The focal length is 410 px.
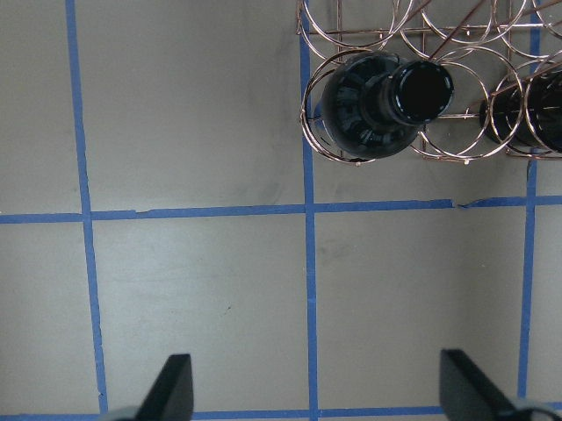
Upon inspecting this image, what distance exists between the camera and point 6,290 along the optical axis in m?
0.458

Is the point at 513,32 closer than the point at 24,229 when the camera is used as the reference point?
Yes

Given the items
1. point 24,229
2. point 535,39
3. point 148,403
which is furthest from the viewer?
point 24,229

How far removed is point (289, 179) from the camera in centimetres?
43.7

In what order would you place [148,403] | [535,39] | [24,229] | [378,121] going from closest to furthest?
[148,403] → [378,121] → [535,39] → [24,229]

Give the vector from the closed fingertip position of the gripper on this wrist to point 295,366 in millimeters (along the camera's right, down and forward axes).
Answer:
(0, 121, 303)

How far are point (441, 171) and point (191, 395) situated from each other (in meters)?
0.365

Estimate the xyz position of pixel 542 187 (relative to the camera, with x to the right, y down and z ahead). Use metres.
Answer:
(0.273, -0.022, 0.432)

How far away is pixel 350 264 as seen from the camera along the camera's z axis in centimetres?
44.7

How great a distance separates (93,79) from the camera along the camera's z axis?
42.8 centimetres

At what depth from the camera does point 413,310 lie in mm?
452

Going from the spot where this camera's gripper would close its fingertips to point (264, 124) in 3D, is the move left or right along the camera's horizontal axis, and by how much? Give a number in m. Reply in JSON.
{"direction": "left", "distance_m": 0.034}

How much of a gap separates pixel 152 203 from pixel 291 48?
0.221 metres

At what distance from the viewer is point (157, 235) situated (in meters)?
0.447

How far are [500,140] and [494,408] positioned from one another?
1.057ft

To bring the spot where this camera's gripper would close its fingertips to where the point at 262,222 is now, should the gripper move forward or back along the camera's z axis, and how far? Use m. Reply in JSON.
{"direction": "forward", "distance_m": 0.284}

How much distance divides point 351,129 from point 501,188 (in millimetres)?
257

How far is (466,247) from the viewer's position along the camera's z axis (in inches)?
17.40

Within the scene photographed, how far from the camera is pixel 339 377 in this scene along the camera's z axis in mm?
463

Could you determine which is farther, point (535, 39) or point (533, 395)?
point (533, 395)

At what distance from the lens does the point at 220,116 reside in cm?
43.0

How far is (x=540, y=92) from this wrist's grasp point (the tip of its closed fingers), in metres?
0.281

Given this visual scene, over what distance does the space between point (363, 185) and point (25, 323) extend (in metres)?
0.412

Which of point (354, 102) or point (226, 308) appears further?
point (226, 308)

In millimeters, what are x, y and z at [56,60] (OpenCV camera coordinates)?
(-242, -156, 426)

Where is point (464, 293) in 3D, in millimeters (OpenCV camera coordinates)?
(196, 95, 448)

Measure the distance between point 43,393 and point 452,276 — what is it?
49.0 cm
